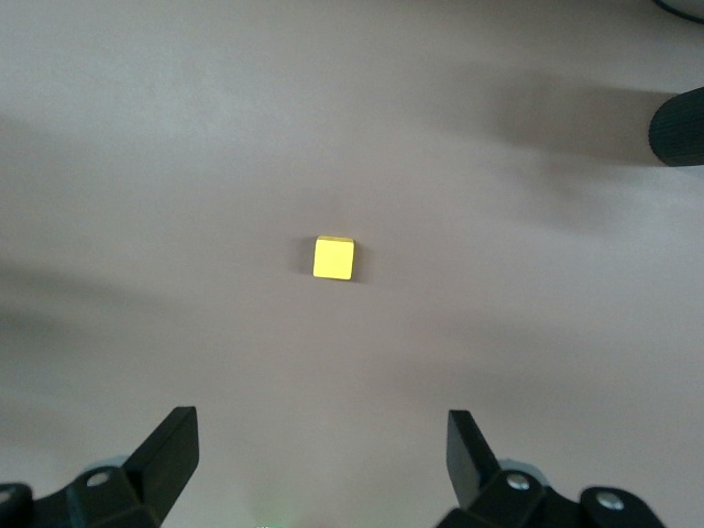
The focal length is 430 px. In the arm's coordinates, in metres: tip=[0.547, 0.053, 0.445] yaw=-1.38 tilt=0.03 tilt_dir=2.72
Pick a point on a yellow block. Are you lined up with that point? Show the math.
Yellow block: at (333, 252)
Spot straight below the gripper: (349, 268)
Gap right in the image ≈ -0.019 m
Gap up in the image ≈ 0.021 m
Image right, in the arm's axes = (cos(yaw), sin(yaw)) = (cos(-1.38), sin(-1.38)) = (0.190, -0.982)
Image up, in the arm's axes = (-sin(yaw), cos(yaw)) = (0.982, 0.190)
Move = gap right × image right + gap up × image up = -0.019 × (0.190, -0.982) + 0.021 × (0.982, 0.190) = (0.017, 0.023) m
New position = tip + move = (0.547, 0.053) + (0.017, 0.023) = (0.564, 0.076) m
Distance to move = √(0.017² + 0.023²) = 0.029 m
Lined up (within 0.02 m)? 0.029 ≥ 0.02, so no
